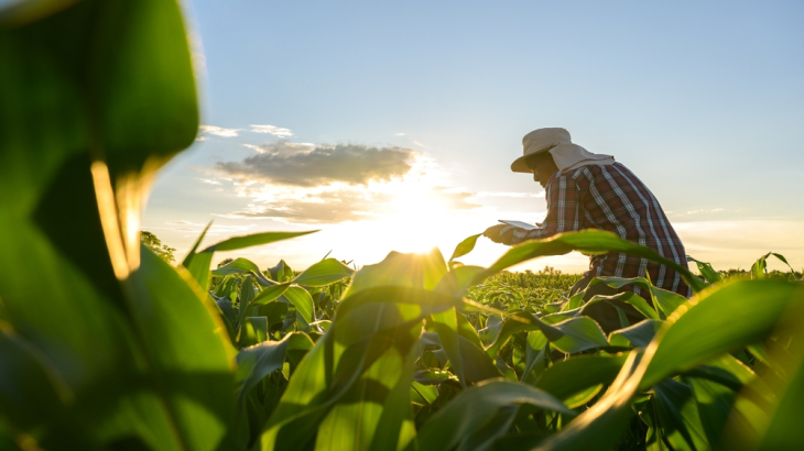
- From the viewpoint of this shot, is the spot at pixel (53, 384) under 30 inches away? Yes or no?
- yes
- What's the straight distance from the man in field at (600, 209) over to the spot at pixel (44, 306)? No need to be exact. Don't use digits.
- seventy-five inches
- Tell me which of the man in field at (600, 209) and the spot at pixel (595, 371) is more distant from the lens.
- the man in field at (600, 209)
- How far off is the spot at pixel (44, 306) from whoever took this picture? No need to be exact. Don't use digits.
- twenty inches
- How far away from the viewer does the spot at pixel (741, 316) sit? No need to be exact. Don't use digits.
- twenty inches
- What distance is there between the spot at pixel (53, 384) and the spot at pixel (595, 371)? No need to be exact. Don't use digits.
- twenty-one inches
